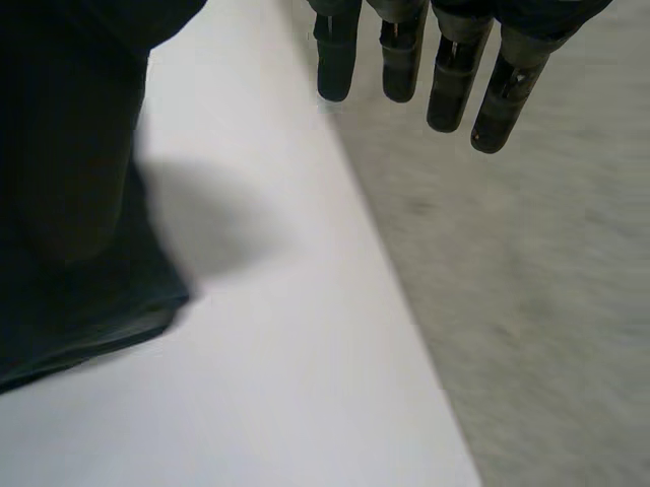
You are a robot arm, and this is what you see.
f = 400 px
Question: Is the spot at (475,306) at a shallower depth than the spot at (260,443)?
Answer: No

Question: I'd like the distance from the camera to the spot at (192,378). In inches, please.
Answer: Estimated at 10.4 inches.

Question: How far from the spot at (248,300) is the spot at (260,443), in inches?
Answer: About 4.2 inches.

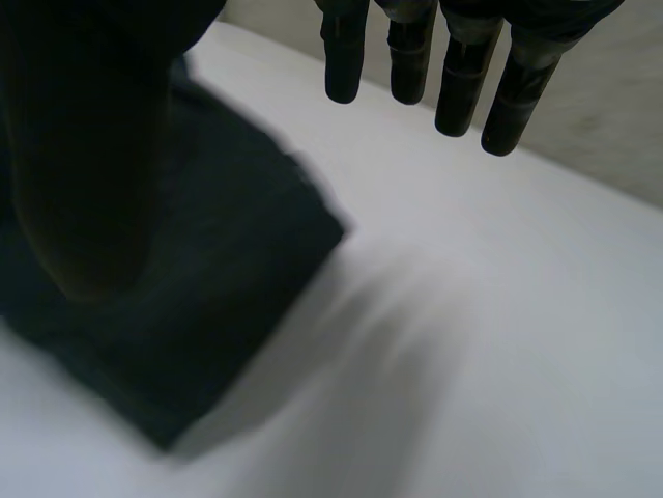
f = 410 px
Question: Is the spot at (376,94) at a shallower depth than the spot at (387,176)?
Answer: No

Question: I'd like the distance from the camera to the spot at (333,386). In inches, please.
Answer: Estimated at 12.0 inches.

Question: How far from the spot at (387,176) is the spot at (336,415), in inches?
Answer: About 11.8 inches.

